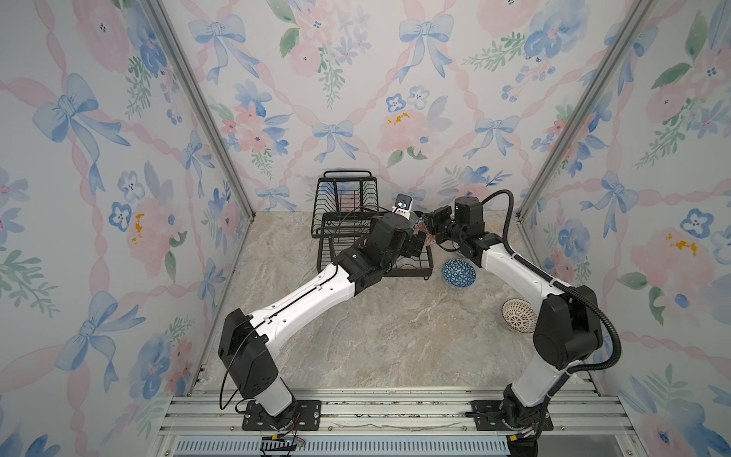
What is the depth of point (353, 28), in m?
0.76
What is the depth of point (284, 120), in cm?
94.6
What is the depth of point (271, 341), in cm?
43.1
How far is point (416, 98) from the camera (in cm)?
89.4
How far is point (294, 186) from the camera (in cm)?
114.5
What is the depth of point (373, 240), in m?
0.56
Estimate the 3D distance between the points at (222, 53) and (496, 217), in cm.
112.1
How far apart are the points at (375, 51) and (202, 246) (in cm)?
79.1
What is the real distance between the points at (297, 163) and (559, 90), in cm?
89.0
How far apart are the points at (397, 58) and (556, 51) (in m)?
0.44
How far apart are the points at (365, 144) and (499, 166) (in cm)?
51.4
